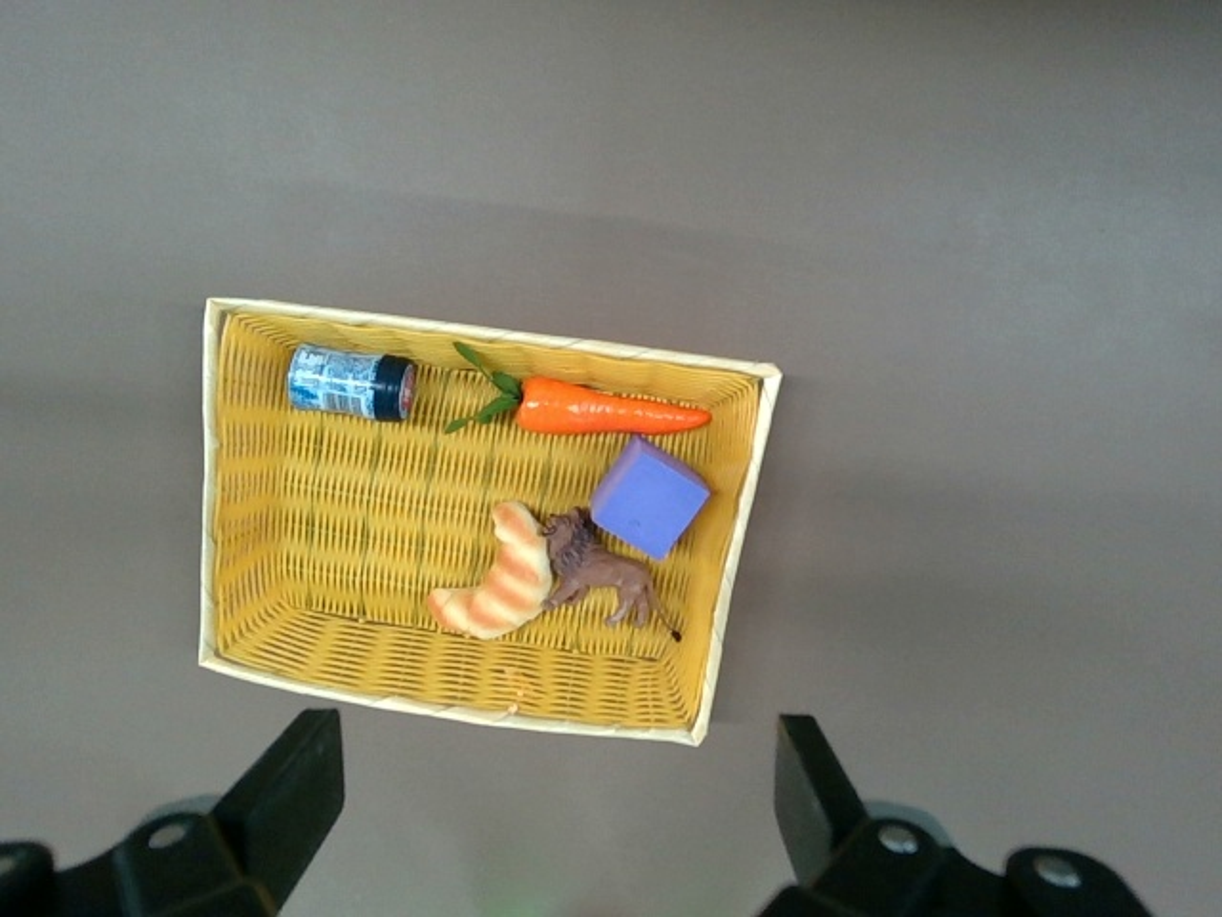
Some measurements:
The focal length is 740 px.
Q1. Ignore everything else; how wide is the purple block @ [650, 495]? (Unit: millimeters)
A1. 69

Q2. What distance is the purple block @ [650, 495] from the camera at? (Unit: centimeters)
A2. 53.0

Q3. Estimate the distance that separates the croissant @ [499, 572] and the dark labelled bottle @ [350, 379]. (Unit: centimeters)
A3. 18.1

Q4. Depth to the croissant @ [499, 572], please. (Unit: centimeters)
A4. 57.2

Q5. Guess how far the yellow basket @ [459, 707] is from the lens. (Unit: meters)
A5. 0.561

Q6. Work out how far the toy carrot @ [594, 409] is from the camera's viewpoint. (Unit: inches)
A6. 21.3

